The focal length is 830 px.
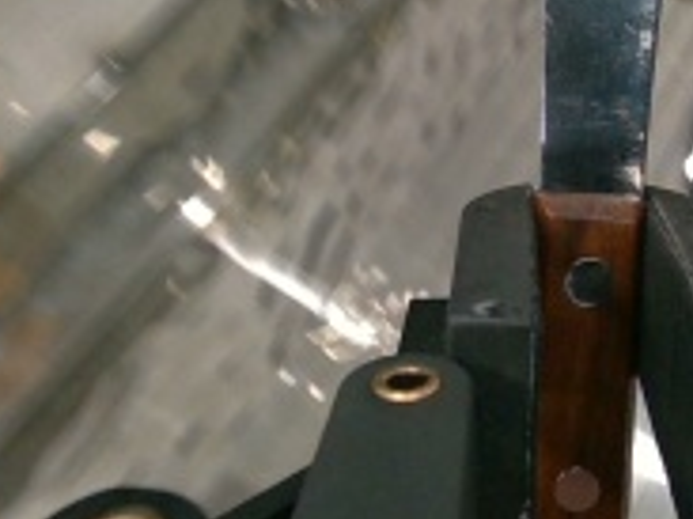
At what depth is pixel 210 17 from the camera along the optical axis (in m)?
0.280

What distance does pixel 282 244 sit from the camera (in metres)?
0.238

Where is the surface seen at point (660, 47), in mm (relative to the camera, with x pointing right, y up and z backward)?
(100, 68, -248)

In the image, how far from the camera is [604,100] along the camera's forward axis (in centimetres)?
8.2

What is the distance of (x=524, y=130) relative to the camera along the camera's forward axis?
0.240 m

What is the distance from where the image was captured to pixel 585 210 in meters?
0.085

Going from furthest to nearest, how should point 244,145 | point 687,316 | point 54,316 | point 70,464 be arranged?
point 244,145
point 70,464
point 54,316
point 687,316

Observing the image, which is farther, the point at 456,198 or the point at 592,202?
the point at 456,198

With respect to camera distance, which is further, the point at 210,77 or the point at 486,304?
the point at 210,77

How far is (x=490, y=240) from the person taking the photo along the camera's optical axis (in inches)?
3.28

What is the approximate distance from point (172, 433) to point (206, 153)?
2.90 inches

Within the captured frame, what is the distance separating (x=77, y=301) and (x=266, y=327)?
1.88 inches

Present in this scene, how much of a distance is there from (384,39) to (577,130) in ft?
0.625

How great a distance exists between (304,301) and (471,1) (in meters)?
0.116

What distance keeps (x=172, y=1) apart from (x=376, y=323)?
14.1 cm

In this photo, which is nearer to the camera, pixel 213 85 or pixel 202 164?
pixel 202 164

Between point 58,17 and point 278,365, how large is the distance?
0.503 ft

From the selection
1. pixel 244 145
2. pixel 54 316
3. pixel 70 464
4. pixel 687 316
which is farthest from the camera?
pixel 244 145

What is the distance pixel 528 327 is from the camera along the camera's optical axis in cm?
6.9

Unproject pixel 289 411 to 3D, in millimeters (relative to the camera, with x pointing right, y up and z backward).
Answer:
(-13, -37, -216)

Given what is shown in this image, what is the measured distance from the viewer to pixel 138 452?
219 millimetres

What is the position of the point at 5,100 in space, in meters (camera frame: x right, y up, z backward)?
(-0.105, 0.051, -0.281)

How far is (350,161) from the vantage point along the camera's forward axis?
247 millimetres
